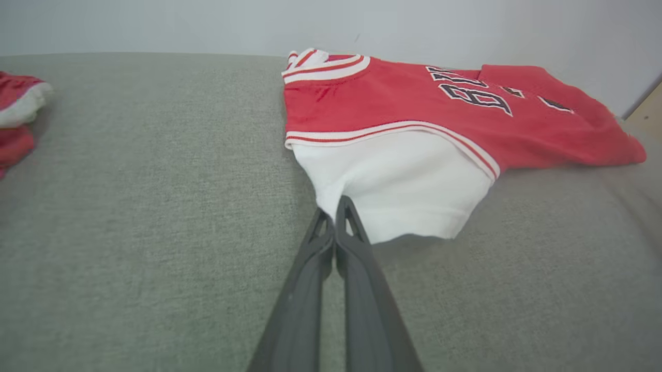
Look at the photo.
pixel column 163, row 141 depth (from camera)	178 millimeters.
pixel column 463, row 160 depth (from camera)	179 millimeters.
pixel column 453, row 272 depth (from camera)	151 millimeters.
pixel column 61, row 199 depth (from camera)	137 millimeters.
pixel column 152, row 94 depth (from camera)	219 millimeters.
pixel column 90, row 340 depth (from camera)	101 millimeters.
